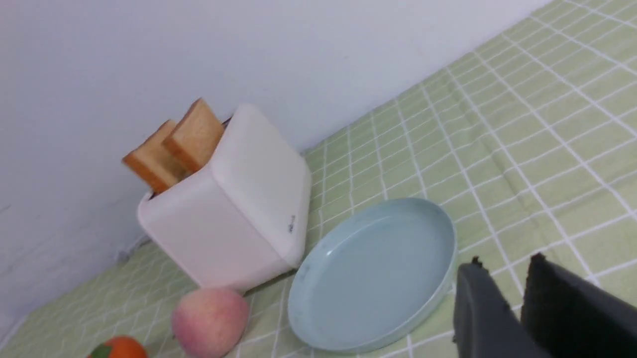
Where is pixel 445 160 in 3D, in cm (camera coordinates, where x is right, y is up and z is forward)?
(13.7, 3.1, 53.0)

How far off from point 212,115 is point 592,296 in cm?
51.8

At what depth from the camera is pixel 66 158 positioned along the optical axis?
88.9cm

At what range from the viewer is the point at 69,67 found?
79.9 cm

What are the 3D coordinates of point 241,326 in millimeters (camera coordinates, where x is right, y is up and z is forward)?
(-93, -149, 484)

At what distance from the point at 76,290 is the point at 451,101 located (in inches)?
36.67

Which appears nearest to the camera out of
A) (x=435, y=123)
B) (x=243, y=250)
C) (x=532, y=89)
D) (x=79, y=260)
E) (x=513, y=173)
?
(x=513, y=173)

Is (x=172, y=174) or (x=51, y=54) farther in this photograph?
(x=51, y=54)

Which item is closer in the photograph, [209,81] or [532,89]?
[532,89]

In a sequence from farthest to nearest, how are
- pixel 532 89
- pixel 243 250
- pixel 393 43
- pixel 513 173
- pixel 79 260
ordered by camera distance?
pixel 79 260 → pixel 393 43 → pixel 532 89 → pixel 243 250 → pixel 513 173

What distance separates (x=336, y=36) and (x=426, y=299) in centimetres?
53.3

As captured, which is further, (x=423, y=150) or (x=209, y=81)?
(x=209, y=81)

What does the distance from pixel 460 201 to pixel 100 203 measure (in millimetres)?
772

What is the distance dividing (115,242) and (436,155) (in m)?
0.755

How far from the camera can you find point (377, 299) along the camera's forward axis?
41.8 centimetres

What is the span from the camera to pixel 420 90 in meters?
0.731

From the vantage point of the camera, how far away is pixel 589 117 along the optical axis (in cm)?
44.0

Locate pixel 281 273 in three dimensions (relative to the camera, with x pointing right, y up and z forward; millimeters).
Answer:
(-53, -99, 517)

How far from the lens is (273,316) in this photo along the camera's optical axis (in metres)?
0.499

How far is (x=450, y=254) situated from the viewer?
40.1 centimetres

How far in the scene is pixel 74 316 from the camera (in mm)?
906

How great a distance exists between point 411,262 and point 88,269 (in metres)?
0.862

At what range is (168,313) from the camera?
2.179 ft
